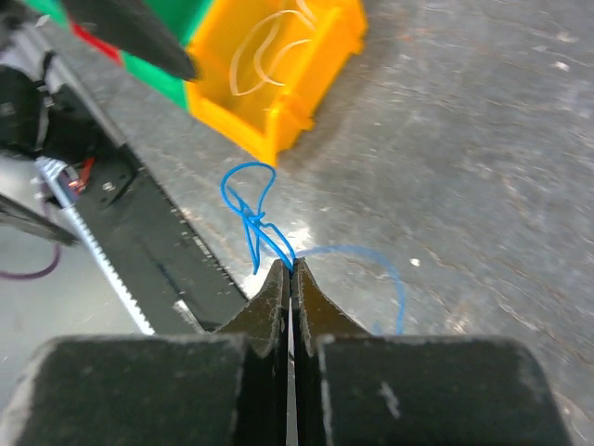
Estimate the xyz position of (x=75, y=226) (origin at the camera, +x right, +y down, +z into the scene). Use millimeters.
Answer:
(-294, 4, 481)

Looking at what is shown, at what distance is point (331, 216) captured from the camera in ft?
1.176

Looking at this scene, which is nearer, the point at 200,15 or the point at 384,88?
the point at 384,88

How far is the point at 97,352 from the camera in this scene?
33mm

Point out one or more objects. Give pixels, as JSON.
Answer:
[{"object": "open yellow plastic bin", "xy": [278, 84]}, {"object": "thin blue wire cable", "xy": [249, 200]}]

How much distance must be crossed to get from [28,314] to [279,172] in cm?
41.5

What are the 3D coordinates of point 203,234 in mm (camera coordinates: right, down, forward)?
(-104, 12, 410)

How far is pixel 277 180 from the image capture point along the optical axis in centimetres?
38.3

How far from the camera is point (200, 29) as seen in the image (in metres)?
0.335

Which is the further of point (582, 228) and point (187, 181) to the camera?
point (187, 181)

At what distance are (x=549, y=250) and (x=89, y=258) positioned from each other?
1.656 feet

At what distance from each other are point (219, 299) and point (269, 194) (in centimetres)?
12.6

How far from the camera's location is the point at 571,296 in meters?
0.282

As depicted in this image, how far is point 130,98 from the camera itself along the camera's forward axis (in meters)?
0.469

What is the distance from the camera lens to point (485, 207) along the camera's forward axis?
31.0 cm

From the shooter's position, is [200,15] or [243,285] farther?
[200,15]

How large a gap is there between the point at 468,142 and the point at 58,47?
577 millimetres

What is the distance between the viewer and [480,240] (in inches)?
12.17
